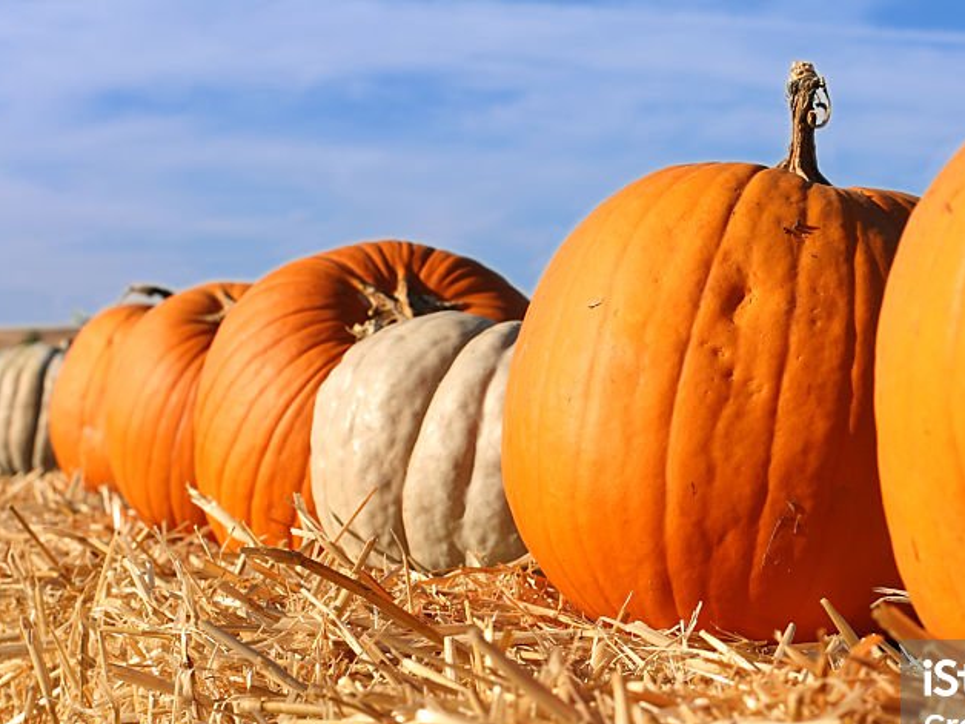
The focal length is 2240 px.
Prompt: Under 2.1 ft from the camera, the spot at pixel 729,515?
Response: no

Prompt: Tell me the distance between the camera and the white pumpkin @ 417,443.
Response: 5.6 ft

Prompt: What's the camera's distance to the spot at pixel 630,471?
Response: 4.4 ft

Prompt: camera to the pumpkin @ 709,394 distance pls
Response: 4.3 ft

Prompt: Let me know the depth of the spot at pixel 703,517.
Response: 4.4 ft

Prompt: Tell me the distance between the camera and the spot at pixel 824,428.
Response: 4.3 ft

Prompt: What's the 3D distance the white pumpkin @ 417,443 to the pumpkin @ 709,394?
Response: 1.5 ft

